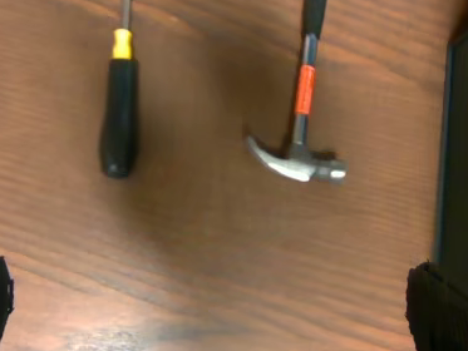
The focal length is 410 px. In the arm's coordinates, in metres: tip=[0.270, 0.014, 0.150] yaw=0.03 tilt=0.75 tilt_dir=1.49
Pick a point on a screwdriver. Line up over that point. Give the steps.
Screwdriver: at (121, 124)
Going straight down, the gripper lands at: (180, 267)
Offset right in the image ≈ -0.040 m
Offset up in the image ≈ 0.084 m
Image right, in the arm's axes = (cos(yaw), sin(yaw)) = (cos(0.03), sin(0.03)) = (1.000, 0.030)
Image up, in the arm's axes = (-sin(yaw), cos(yaw)) = (-0.030, 1.000)
Move = offset right × image right + offset up × image up = -0.040 × (1.000, 0.030) + 0.084 × (-0.030, 1.000) = (-0.043, 0.083) m
Goal = tip + move = (0.270, 0.014) + (-0.043, 0.083) = (0.227, 0.097) m
Length of the move = √((-0.043)² + 0.083²) = 0.093 m
Lined up before moving (within 0.02 m)? 0.093 ≥ 0.02, so no
